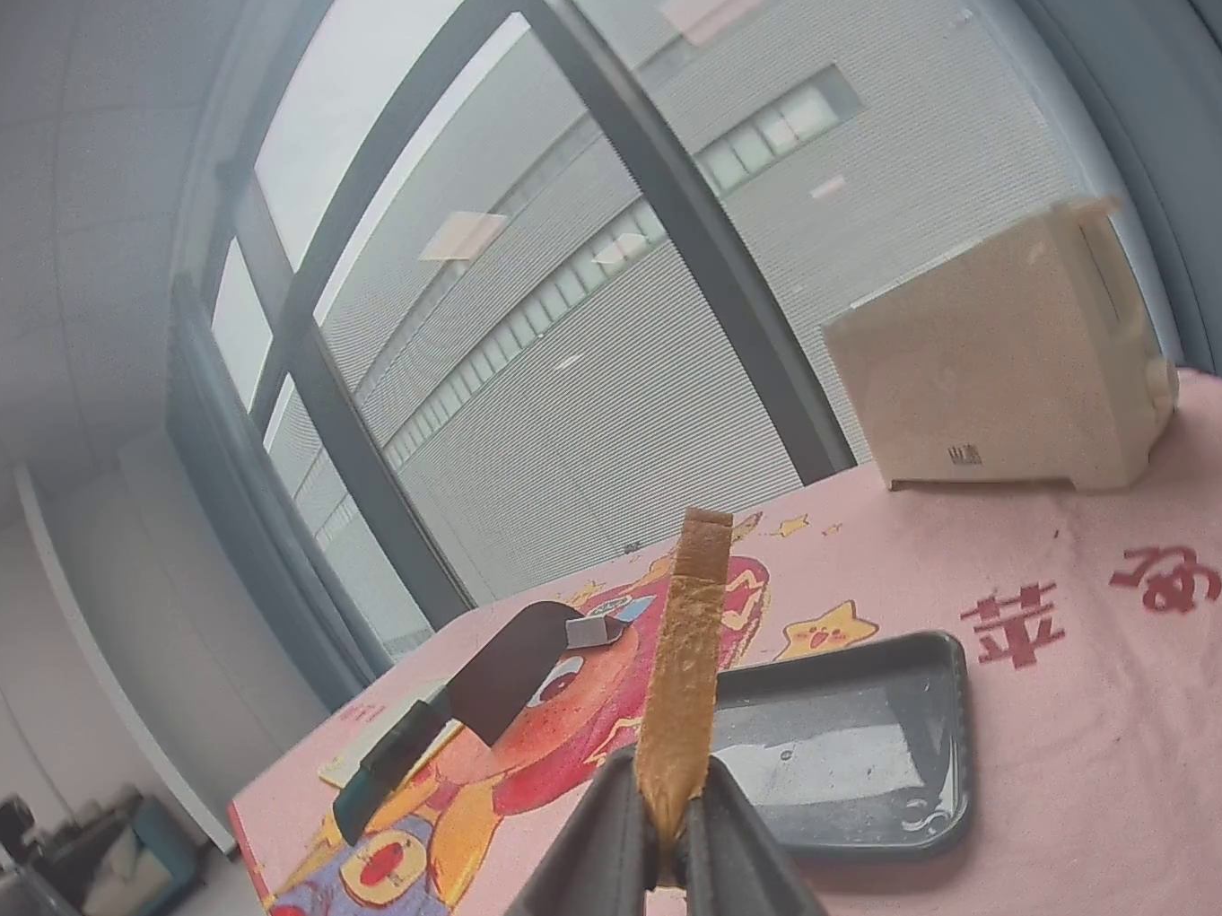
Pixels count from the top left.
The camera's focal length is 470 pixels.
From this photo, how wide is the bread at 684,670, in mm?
12 mm
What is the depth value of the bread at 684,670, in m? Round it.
0.08 m
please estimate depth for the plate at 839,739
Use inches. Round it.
7 in
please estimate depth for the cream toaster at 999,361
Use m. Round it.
0.24 m
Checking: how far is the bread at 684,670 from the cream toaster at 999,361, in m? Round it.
0.28 m
